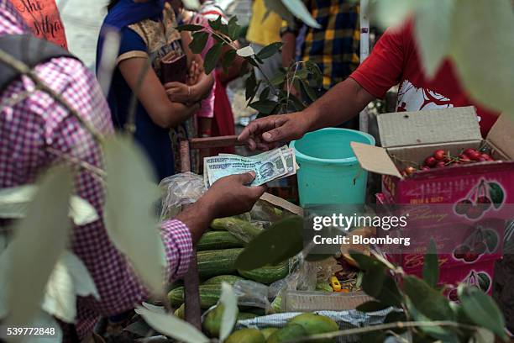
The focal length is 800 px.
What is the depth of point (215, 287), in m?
1.779
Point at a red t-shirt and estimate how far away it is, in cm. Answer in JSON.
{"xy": [414, 79], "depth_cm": 194.8}
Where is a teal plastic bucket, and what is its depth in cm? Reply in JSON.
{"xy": [331, 167], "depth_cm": 190.0}
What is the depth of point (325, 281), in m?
1.794
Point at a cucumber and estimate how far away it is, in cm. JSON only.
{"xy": [204, 296], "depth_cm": 176.6}
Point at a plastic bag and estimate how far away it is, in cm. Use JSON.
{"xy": [180, 192], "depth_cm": 194.0}
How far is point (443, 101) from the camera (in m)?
1.879
